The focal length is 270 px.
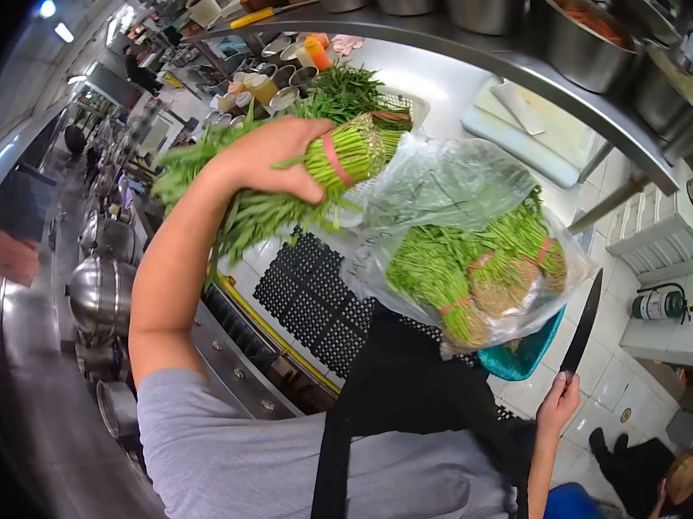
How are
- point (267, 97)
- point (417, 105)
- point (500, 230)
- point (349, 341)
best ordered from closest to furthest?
point (500, 230) < point (417, 105) < point (267, 97) < point (349, 341)

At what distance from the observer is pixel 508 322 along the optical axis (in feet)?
1.666

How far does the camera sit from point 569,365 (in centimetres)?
33.7

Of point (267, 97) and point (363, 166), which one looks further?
point (267, 97)

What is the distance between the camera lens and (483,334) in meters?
0.483

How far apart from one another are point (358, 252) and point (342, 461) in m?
0.402

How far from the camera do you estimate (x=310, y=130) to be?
0.283 meters

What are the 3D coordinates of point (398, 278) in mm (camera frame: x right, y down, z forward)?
(110, 40, 559)

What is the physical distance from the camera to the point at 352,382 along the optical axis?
0.553m

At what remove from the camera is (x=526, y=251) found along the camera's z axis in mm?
510

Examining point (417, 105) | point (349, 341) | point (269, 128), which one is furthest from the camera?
point (349, 341)

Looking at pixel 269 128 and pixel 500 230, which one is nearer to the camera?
pixel 269 128

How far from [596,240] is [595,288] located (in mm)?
1458

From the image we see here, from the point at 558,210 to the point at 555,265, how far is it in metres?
0.167

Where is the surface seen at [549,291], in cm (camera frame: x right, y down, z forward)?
(46.9, 7.7, 48.3)

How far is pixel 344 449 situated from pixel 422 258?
0.452 meters

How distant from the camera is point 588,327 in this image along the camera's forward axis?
28.6 centimetres

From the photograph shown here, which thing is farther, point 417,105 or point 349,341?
point 349,341

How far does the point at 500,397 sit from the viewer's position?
3.847ft

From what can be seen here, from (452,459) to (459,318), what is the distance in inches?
13.26

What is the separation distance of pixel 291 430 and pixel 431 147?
1.854 feet

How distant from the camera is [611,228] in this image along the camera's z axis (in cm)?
104.0

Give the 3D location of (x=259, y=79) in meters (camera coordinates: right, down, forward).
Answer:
(-0.343, -0.673, 0.798)
